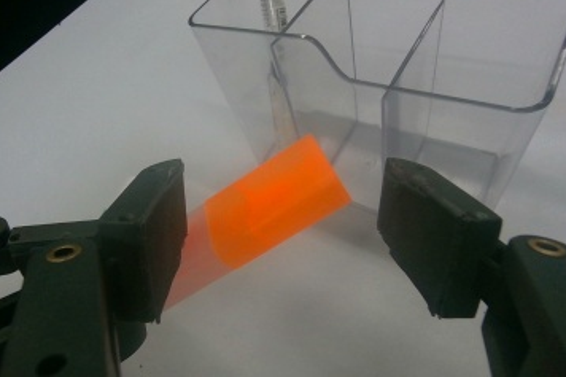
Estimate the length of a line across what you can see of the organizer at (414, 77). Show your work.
Physical size ≈ 12.4 cm
Edges: (229, 102), (549, 102)
Size in the image = 549 − 229 = 320 px
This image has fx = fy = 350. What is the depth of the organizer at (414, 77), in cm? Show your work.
Distance from the camera = focal length × physical size / size in the image = 350 × 12.4 / 320 = 13.6 cm
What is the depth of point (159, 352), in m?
0.171
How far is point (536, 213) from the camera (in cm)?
15.9
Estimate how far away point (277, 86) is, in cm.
14.2
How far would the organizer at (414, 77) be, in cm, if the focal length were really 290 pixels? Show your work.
Distance from the camera = focal length × physical size / size in the image = 290 × 12.4 / 320 = 11.2 cm
